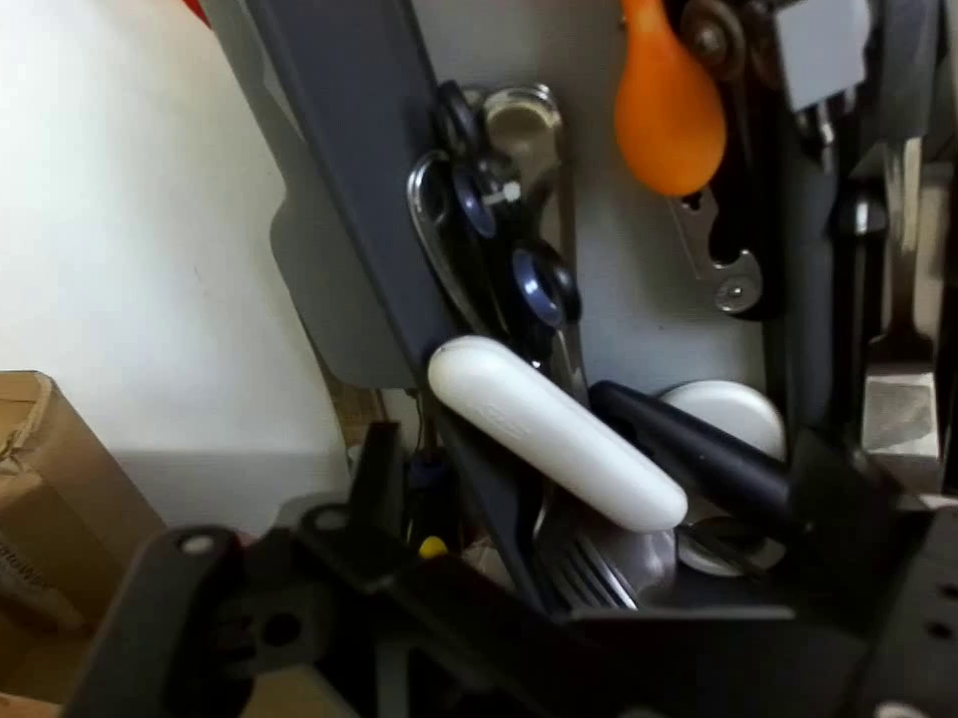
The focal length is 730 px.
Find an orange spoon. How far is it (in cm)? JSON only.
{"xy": [668, 116], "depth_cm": 16.8}
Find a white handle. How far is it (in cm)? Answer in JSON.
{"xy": [485, 385], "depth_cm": 21.9}
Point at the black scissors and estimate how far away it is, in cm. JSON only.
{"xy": [530, 272], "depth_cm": 20.4}
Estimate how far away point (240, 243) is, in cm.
28.4
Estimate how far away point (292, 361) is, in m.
0.322
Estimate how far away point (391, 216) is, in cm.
21.0
